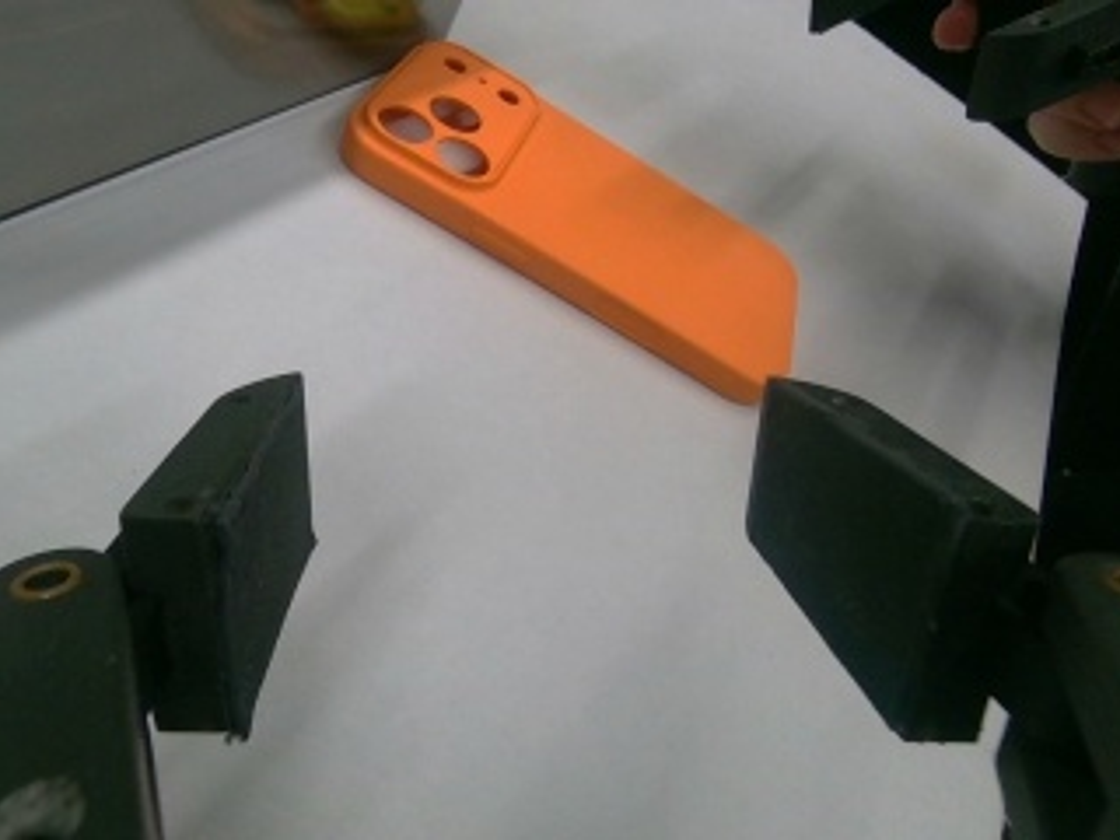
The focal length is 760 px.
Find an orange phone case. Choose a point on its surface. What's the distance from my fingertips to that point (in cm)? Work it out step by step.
Where the fingertips would meet: at (522, 434), depth ≈ 11.2 cm
Orange phone case: at (456, 141), depth ≈ 22.7 cm
Forward = object depth - fingertip depth = 22.7 - 11.2 = 11.5 cm
Right of the fingertips ≈ -0.9 cm
Down from the fingertips ≈ -8.5 cm
Total distance = √(forward² + right² + down²) = √(11.5² + (-0.9)² + (-8.5)²) = 14.3 cm
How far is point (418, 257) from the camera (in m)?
0.213
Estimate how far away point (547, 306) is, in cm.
22.2
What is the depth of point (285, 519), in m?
0.090
